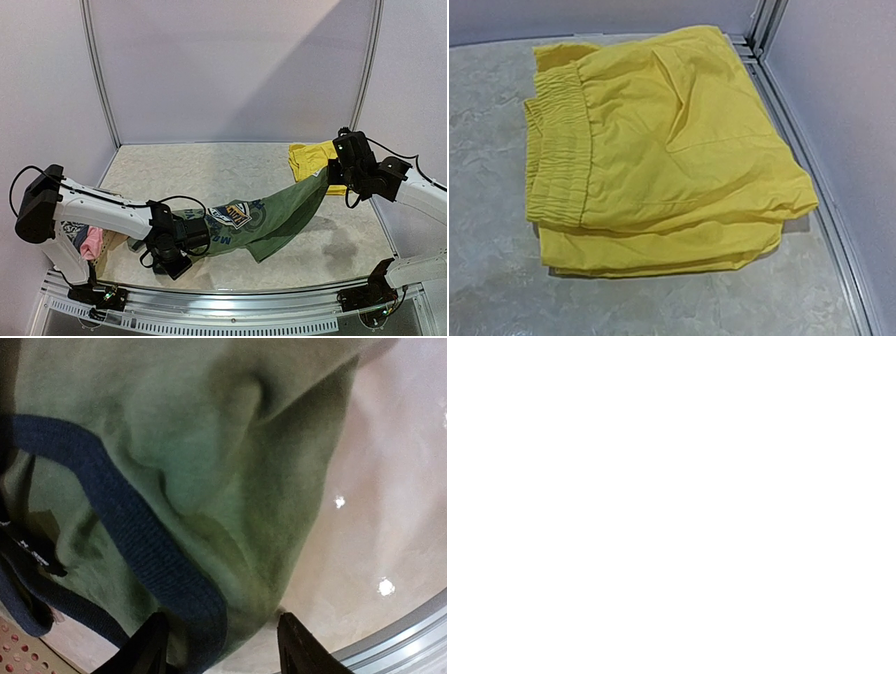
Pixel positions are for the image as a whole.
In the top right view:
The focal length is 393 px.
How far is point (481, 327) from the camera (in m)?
0.30
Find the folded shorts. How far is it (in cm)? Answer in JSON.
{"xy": [658, 152], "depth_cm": 35.9}
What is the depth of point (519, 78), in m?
0.47
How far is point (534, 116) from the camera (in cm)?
41.0
